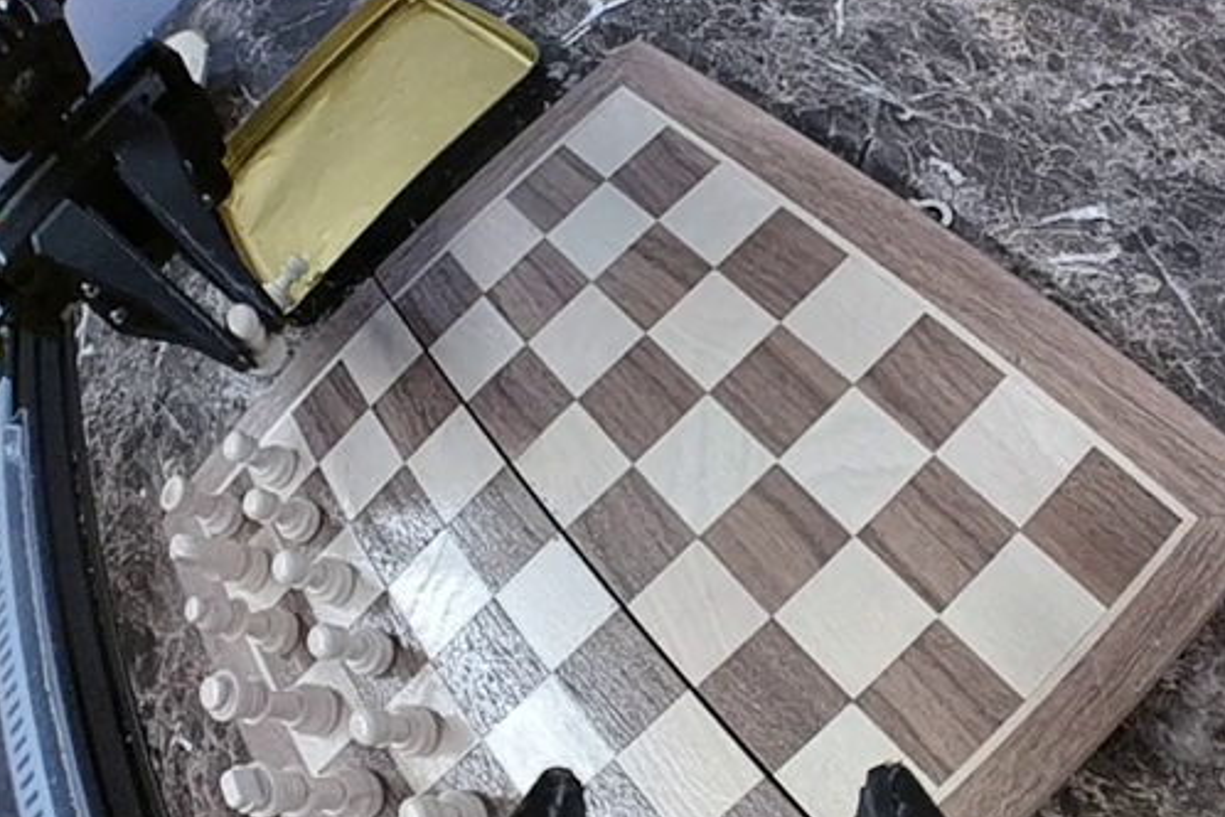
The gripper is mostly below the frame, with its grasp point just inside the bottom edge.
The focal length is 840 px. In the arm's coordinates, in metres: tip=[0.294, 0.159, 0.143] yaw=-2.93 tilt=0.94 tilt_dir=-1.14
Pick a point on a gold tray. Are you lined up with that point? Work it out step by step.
Gold tray: pixel (394, 82)
Going straight down, the gripper lands at: (850, 785)
Error right in the picture ≈ -0.220 m
Error up in the picture ≈ 0.327 m
Picture right, in the arm's axes = (cos(yaw), sin(yaw)) = (cos(-2.93), sin(-2.93)) = (-0.978, -0.210)
Picture up, in the arm's axes = (-sin(yaw), cos(yaw)) = (0.210, -0.978)
Move = error right * picture right + error up * picture up = -0.220 * (-0.978, -0.210) + 0.327 * (0.210, -0.978) = (0.284, -0.274) m
New position = tip + move = (0.294, 0.159) + (0.284, -0.274) = (0.578, -0.115) m
Distance to move = sqrt(0.284^2 + (-0.274)^2) = 0.395 m
Lined up (within 0.02 m)? 0.395 >= 0.02, so no
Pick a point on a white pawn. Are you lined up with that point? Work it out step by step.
White pawn: pixel (367, 653)
Going straight down, the gripper lands at: (850, 785)
Error right in the picture ≈ -0.144 m
Error up in the picture ≈ 0.034 m
Picture right, in the arm's axes = (cos(yaw), sin(yaw)) = (cos(-2.93), sin(-2.93)) = (-0.978, -0.210)
Picture up, in the arm's axes = (-sin(yaw), cos(yaw)) = (0.210, -0.978)
Move = error right * picture right + error up * picture up = -0.144 * (-0.978, -0.210) + 0.034 * (0.210, -0.978) = (0.148, -0.003) m
New position = tip + move = (0.294, 0.159) + (0.148, -0.003) = (0.442, 0.156) m
Distance to move = sqrt(0.148^2 + (-0.003)^2) = 0.148 m
Lined up (within 0.02 m)? 0.148 >= 0.02, so no
